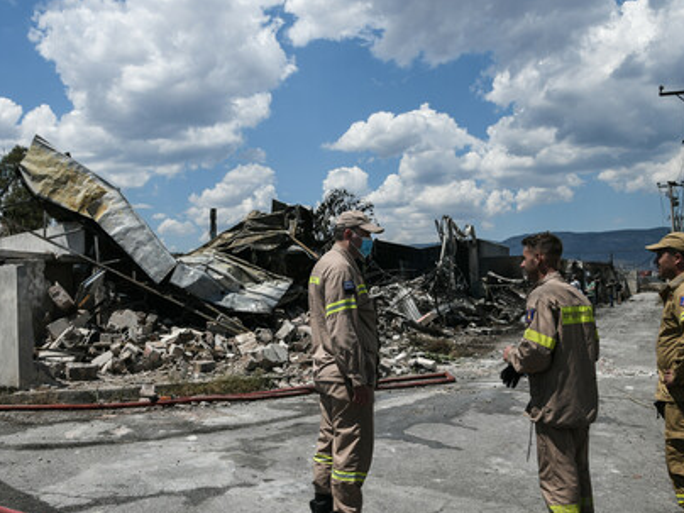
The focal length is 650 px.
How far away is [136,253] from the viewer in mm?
14004

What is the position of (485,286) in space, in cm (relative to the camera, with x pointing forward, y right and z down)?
(2514, 538, 117)

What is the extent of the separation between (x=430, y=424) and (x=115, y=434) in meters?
3.53

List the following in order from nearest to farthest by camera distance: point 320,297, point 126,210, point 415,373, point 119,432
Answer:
point 320,297
point 119,432
point 415,373
point 126,210

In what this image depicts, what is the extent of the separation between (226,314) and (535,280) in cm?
1087

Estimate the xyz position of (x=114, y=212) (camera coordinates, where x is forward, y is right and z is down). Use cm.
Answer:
(1437, -518, -100)

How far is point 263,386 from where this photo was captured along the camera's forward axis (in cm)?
992

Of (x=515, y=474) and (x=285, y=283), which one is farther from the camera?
(x=285, y=283)

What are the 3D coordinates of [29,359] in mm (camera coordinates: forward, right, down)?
(9449, -4742, 1570)

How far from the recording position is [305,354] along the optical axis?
1188 centimetres

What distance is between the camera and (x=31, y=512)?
171 inches

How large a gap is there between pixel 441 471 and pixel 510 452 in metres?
0.94

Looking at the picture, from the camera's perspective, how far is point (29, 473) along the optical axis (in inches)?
211

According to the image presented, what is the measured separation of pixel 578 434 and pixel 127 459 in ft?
13.4

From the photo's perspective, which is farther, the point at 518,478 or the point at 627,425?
the point at 627,425

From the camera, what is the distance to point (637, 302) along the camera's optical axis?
4140cm

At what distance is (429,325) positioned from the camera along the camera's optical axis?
17.6 meters

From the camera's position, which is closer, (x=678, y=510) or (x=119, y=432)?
(x=678, y=510)

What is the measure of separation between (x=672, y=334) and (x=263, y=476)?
3152 mm

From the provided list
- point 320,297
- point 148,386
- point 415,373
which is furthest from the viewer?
point 415,373

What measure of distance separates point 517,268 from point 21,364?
21.7 metres

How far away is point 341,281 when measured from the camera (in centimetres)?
377

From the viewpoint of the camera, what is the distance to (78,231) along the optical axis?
47.2 ft
